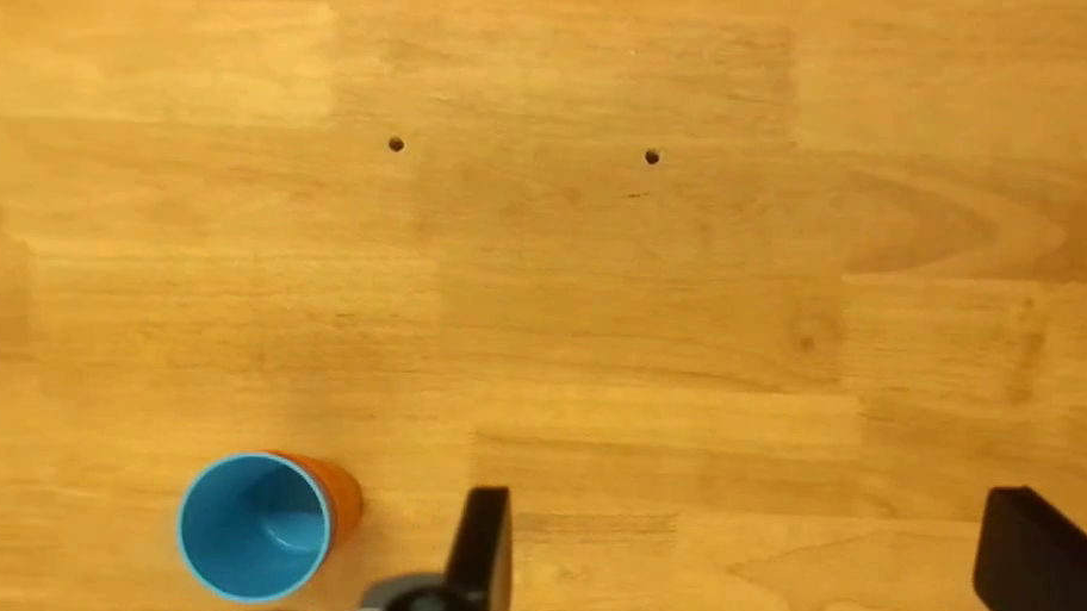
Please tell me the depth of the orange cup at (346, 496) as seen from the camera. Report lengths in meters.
0.52

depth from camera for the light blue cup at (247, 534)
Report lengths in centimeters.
53

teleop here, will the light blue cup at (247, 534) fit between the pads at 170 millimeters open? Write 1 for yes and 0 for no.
1

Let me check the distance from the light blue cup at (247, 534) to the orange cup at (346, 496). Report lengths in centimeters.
7

